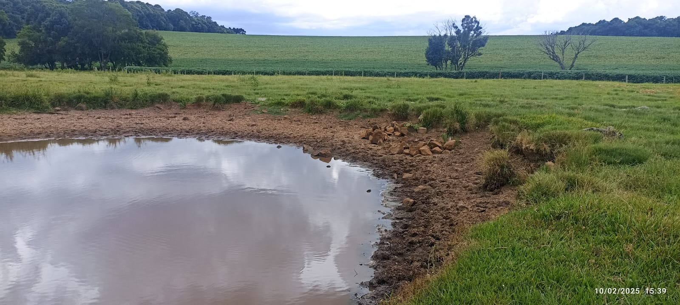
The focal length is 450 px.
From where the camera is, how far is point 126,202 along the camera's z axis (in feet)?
22.3

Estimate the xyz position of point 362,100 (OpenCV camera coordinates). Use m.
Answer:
(0.68, -1.58, 13.82)

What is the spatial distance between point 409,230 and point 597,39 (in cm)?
8074

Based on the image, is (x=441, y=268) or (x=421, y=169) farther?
(x=421, y=169)

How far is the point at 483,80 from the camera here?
26141 millimetres

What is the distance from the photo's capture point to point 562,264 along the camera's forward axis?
3.55m

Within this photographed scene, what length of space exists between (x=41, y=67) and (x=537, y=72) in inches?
1822

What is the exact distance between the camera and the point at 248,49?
226 ft

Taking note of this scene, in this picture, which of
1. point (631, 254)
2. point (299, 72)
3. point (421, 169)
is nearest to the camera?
point (631, 254)

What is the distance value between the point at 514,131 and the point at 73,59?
159ft

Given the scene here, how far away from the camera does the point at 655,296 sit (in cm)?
307

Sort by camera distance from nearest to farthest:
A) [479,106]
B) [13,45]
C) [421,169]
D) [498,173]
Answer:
[498,173]
[421,169]
[479,106]
[13,45]

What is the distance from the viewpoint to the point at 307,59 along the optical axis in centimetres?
5984

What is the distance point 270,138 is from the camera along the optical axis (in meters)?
11.6

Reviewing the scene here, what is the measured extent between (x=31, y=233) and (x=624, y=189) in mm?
7107

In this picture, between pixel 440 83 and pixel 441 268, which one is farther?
pixel 440 83

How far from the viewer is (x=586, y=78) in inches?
1419

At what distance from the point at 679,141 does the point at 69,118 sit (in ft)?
48.3

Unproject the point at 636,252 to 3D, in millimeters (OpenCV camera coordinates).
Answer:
(2339, 789, 3592)

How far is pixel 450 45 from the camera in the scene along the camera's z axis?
176 feet

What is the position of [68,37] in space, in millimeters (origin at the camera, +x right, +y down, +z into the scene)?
(-26450, -11226, 44312)

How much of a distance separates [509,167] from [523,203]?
60.6 inches

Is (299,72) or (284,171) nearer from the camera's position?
(284,171)
